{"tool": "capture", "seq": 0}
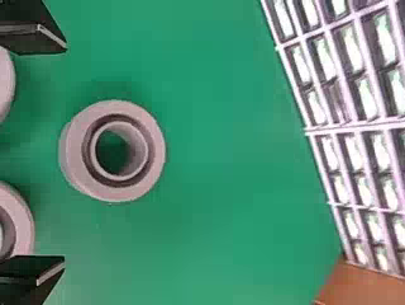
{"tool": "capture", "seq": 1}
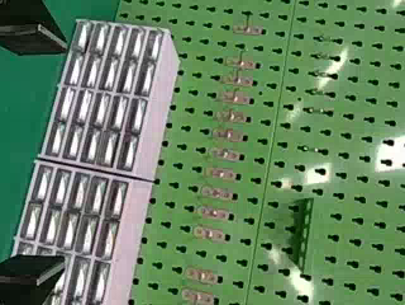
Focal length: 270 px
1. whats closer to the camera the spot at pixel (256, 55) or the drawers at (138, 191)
Depth-wise, of the spot at pixel (256, 55) and the drawers at (138, 191), the nearer is the drawers at (138, 191).
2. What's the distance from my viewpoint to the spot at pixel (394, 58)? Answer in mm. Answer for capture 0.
The distance between the camera and the spot at pixel (394, 58) comes out to 369mm.
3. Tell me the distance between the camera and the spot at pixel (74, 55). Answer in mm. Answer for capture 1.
The spot at pixel (74, 55) has a depth from the camera of 609mm.
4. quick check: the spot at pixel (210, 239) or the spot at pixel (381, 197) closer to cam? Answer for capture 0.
The nearer to the camera, of the spot at pixel (210, 239) and the spot at pixel (381, 197), is the spot at pixel (210, 239).
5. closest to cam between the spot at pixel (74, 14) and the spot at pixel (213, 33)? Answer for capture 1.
In the depth comparison of the spot at pixel (74, 14) and the spot at pixel (213, 33), the closer one is the spot at pixel (74, 14).
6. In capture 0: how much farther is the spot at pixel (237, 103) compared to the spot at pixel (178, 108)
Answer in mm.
Along the optical axis, the spot at pixel (237, 103) is offset behind the spot at pixel (178, 108) by 63mm.
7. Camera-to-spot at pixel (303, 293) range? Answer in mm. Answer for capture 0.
The spot at pixel (303, 293) appears at a camera distance of 510mm.
